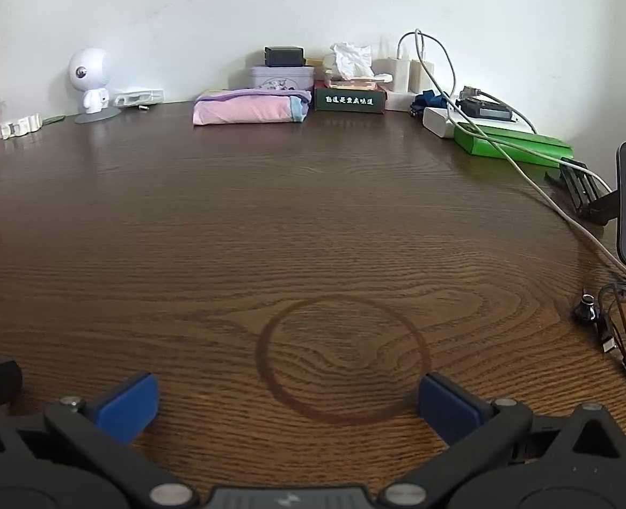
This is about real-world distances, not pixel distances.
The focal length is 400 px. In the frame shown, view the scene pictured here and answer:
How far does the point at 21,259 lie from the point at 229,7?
0.572 metres

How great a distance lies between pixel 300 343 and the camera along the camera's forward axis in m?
0.182

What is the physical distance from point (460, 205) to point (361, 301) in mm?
159

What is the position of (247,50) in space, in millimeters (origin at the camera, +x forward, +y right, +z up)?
(640, -111, 364)

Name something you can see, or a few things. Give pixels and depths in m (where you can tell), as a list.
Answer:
- black adapter [284, 56]: 0.586 m
- white robot figurine [91, 80]: 0.558 m
- dark green box [349, 100]: 0.579 m
- dark ring stain [342, 360]
- folded pink garment [251, 108]: 0.500 m

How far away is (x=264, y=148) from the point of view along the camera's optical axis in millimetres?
419

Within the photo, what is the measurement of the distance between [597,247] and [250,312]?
0.935 feet

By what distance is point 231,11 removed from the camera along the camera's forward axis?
0.600 m

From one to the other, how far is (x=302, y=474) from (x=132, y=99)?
0.701 m

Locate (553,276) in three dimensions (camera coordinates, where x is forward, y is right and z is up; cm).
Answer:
(23.7, 16.3, -1.2)

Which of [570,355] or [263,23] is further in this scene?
[263,23]

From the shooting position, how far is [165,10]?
593 mm

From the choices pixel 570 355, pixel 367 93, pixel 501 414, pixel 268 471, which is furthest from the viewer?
pixel 367 93

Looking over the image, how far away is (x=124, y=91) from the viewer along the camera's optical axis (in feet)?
2.190

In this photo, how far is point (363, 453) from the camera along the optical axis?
0.439 feet

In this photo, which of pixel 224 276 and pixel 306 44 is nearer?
pixel 224 276

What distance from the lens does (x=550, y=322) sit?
198 mm

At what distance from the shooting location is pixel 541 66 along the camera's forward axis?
24.49 inches
